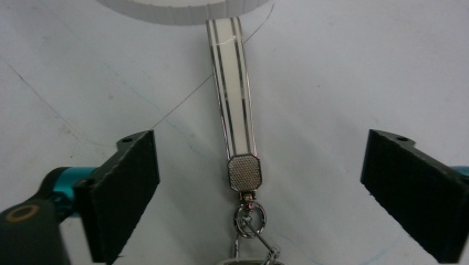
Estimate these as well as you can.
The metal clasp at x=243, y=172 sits 12 cm from the camera.
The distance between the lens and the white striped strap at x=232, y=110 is 12 cm.
